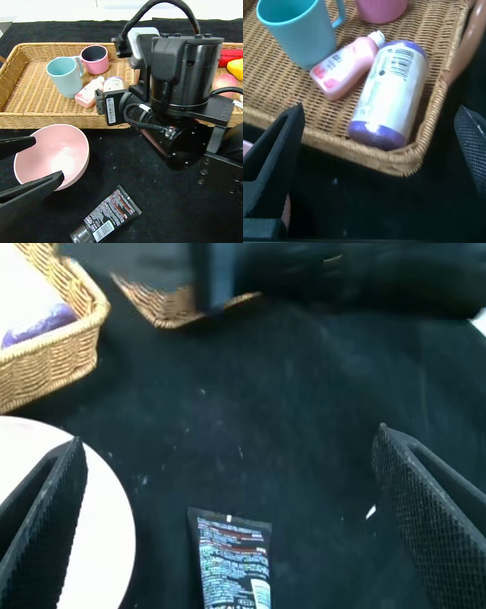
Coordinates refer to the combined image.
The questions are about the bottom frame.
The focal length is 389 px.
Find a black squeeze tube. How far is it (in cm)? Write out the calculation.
Position in the image: (231, 586)
Edge pixels: (202, 589), (269, 589)
Span in pixels = 269 - 202 = 67 px
Real span ≈ 5.0 cm
Depth = focal length * real span / span in pixels = 389 * 5.0 / 67 = 29.0 cm
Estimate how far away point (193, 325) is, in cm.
42.5
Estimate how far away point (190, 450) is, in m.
0.35
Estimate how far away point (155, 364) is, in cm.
37.9
